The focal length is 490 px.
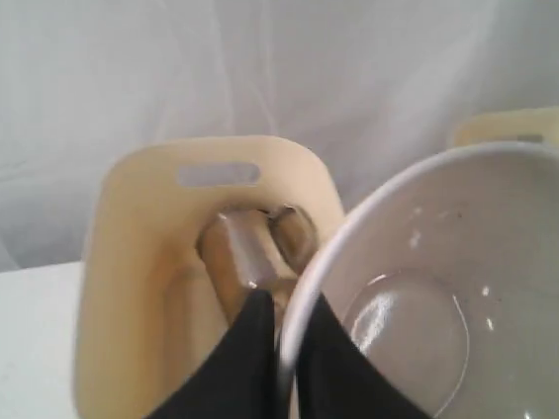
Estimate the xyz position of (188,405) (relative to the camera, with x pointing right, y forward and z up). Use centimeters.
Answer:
(-1.3, 7.1, -2.8)

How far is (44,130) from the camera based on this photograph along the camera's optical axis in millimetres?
473

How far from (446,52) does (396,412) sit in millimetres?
481

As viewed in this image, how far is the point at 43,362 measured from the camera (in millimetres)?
436

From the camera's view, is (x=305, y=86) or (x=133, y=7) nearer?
(x=133, y=7)

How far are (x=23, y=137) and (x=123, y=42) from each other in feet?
0.474

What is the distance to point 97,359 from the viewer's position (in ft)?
1.057

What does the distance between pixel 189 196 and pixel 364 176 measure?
230mm

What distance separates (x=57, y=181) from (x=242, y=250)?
0.756ft

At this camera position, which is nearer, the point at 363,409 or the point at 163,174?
the point at 363,409

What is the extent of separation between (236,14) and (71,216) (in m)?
0.296

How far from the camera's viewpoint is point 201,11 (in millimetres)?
415

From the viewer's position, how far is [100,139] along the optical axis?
0.489 m

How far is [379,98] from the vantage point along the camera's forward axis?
510mm

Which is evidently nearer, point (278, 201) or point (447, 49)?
point (278, 201)

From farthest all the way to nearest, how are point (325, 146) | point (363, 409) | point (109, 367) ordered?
point (325, 146) > point (109, 367) > point (363, 409)

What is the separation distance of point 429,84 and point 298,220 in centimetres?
21.1

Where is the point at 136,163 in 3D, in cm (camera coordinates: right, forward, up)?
(-11.8, 40.0, 3.8)

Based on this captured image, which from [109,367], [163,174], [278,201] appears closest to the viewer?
[109,367]

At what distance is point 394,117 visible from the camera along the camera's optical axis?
53.0 cm

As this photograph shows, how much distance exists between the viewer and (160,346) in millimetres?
442

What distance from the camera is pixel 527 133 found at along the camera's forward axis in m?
0.452

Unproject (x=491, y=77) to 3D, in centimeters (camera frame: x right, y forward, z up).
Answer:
(22.4, 51.6, 14.0)
